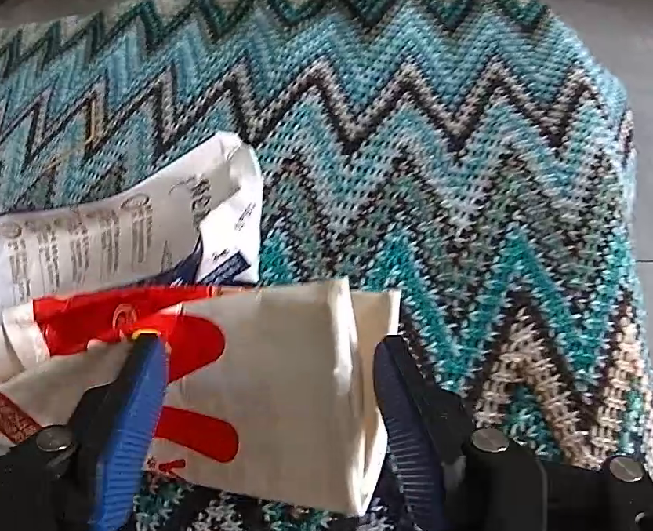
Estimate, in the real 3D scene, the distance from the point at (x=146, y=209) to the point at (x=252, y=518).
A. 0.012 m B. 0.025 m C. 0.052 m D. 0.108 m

D

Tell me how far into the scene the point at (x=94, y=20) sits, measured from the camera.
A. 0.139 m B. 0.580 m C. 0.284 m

C

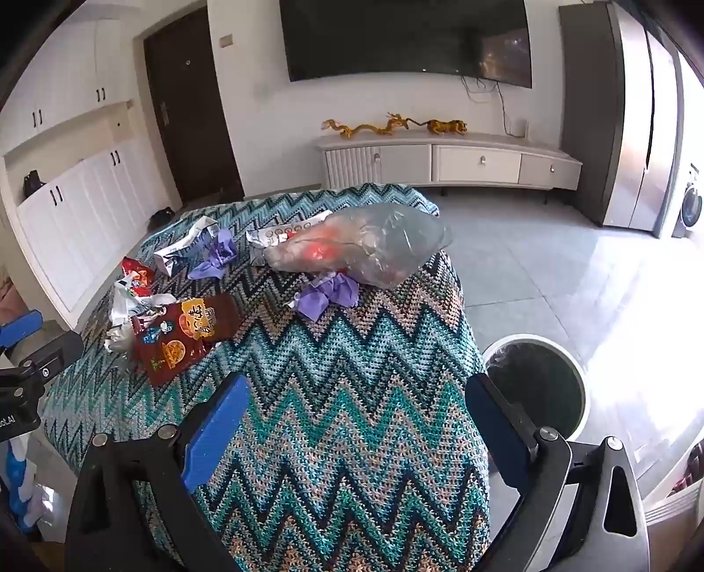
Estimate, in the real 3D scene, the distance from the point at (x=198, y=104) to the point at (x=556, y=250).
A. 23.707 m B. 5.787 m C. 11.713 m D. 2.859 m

D

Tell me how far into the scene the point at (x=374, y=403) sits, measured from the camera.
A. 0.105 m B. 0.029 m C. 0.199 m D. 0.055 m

C

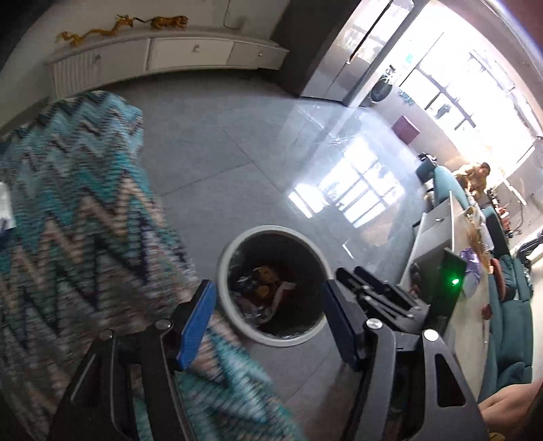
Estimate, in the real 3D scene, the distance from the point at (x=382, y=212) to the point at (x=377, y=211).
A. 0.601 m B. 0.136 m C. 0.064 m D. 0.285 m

C

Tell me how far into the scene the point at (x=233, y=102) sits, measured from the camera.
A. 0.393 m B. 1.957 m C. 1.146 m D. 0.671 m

C

